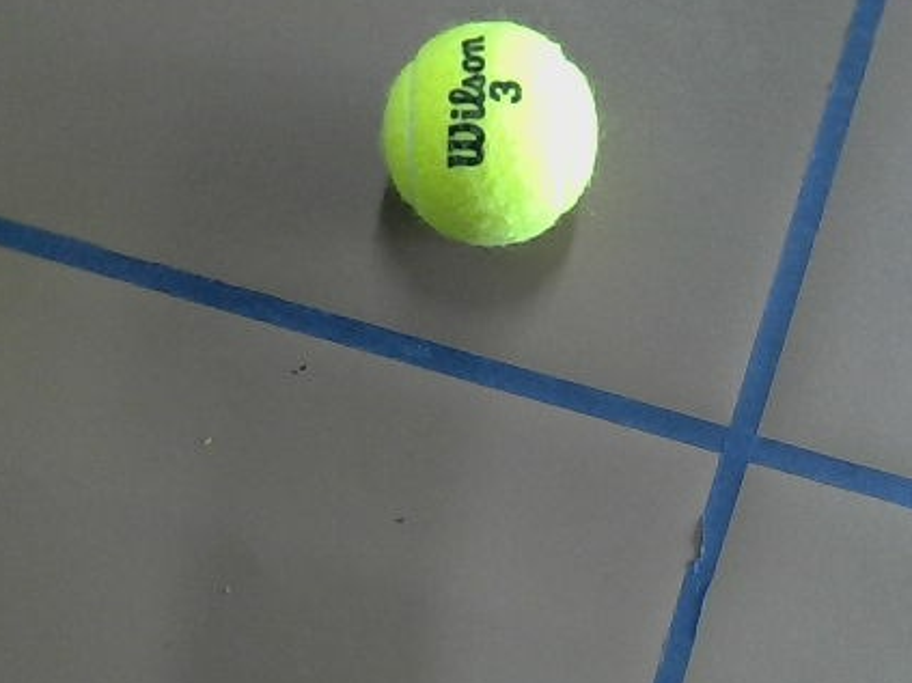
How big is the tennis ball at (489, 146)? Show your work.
Real size ≈ 6.5 cm
Endpoints: (489, 22), (489, 244)
Size in the image = 244 − 22 = 222 px
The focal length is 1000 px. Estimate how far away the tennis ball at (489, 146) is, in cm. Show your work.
Depth = focal length × real size ÷ size in the image = 1000 × 6.5 ÷ 222 = 29.3 cm
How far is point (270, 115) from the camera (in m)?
0.355
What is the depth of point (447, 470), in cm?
35.8
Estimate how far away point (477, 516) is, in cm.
35.9
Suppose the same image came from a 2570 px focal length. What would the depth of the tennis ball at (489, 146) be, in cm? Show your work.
Depth = focal length × real size ÷ size in the image = 2570 × 6.5 ÷ 222 = 75.2 cm
